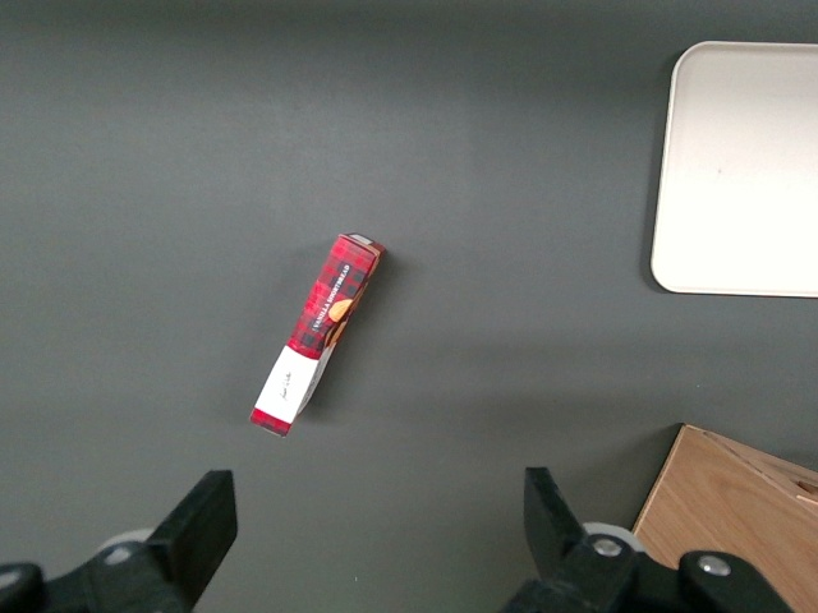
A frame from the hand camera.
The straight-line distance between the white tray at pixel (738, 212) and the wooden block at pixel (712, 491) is 12.1 in.
